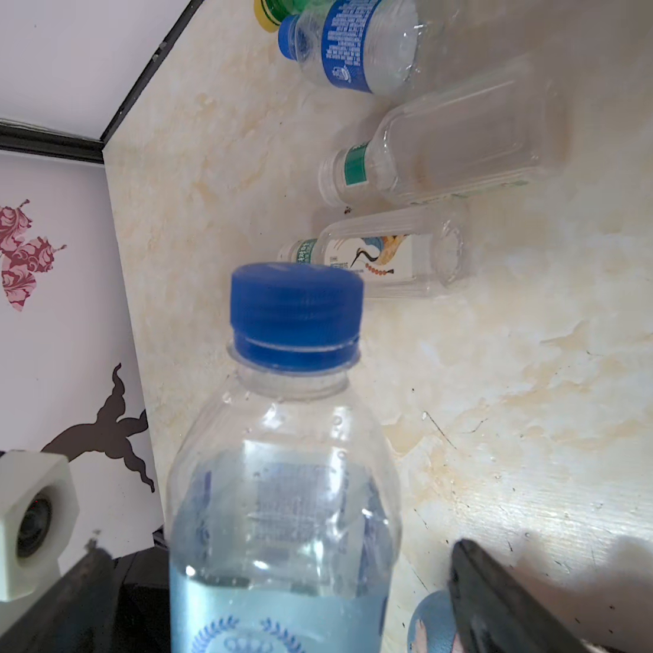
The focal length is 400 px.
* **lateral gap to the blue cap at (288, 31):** 0.011 metres to the right
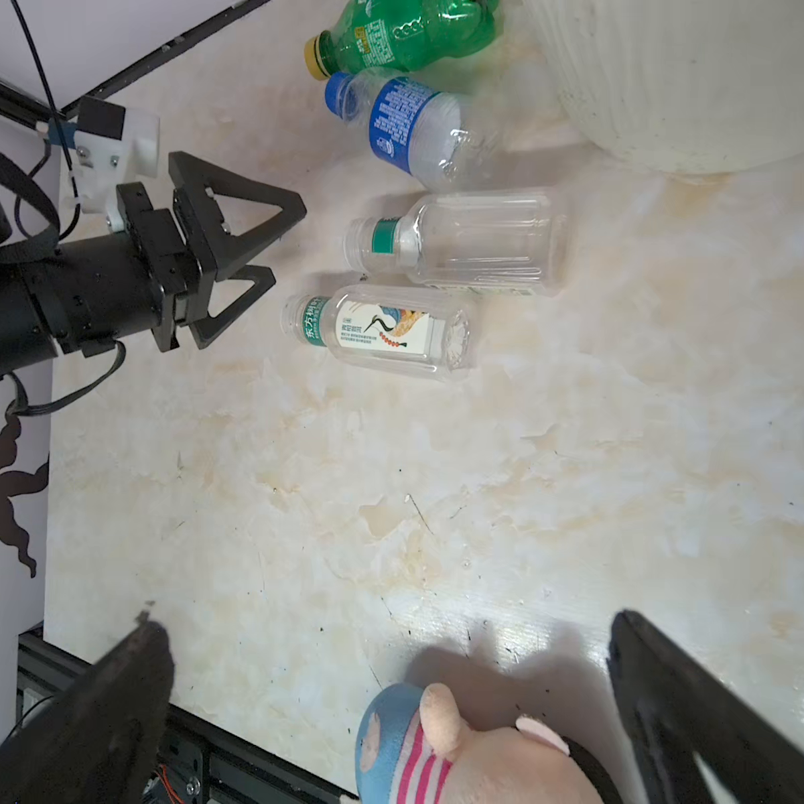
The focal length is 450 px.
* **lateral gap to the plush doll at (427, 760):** 0.027 metres to the right
